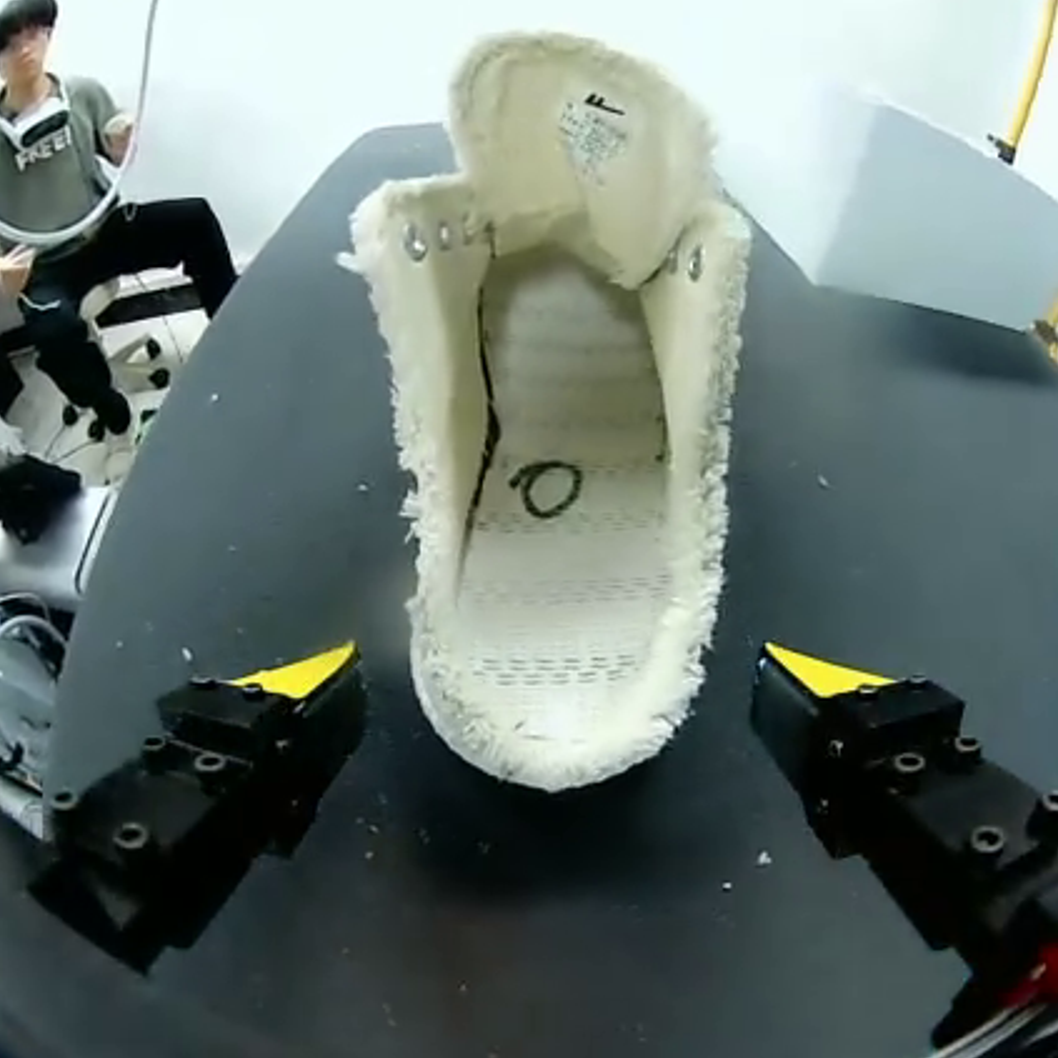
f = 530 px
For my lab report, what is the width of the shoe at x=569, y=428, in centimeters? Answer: 7.8 centimeters.
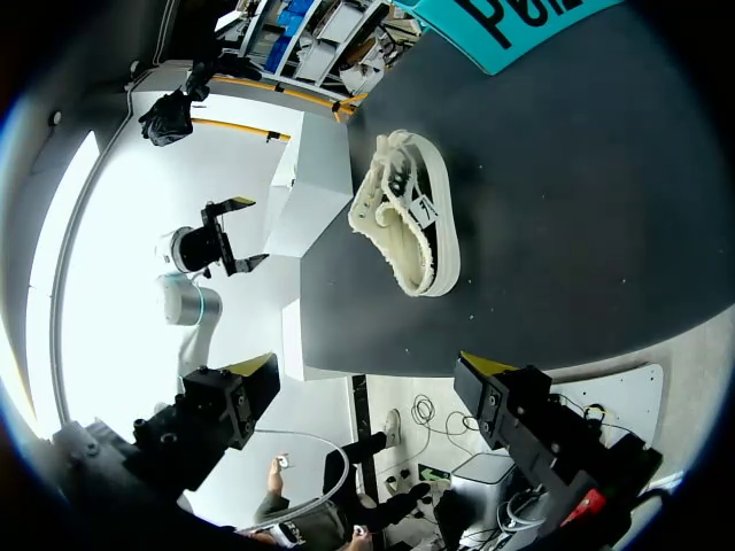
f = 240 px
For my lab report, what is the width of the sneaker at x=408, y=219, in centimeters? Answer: 13.7 centimeters.
